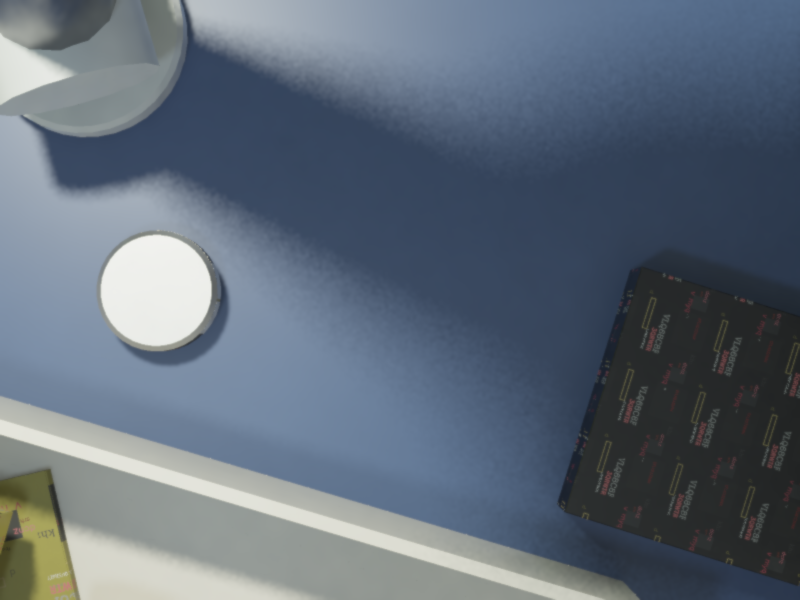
Checking: how far is the box at (695, 427) from my camera right now in m? Reply in plain English.
About 1.34m from the camera.
What's the camera's distance to the surface at (637, 202) in m? Reply in plain English.
Roughly 1.41m from the viewpoint.
Between the box at (695, 427) and the can at (158, 291), how far is it in m? Reply in plain English.
Roughly 0.38m.
